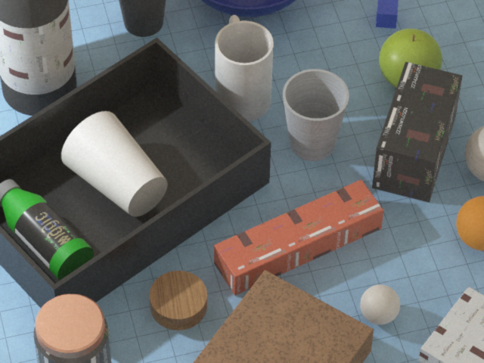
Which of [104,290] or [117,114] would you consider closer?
[104,290]

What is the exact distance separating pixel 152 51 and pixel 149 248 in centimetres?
25.6

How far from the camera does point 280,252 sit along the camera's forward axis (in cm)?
198.9

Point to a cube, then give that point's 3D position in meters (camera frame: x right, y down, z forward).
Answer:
(386, 13), at (0.174, -0.201, 2.212)

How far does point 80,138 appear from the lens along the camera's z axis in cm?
203.2

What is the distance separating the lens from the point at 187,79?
2.103m

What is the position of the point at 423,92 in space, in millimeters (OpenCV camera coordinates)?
(205, -100, 2073)

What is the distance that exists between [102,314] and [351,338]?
264 mm

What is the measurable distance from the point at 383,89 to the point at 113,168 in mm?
360

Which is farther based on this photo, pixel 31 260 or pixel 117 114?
pixel 117 114

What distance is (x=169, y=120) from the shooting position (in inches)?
84.23

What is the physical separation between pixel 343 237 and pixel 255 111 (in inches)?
7.98

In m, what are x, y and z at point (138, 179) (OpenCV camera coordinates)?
(-0.112, -0.002, 2.004)

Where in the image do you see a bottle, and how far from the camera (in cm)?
[43, 231], 198.7 cm

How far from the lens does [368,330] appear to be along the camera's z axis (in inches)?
75.69

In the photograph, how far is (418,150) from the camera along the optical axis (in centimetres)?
202.4

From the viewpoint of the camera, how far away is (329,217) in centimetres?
201.8

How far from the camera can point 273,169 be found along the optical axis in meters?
2.102
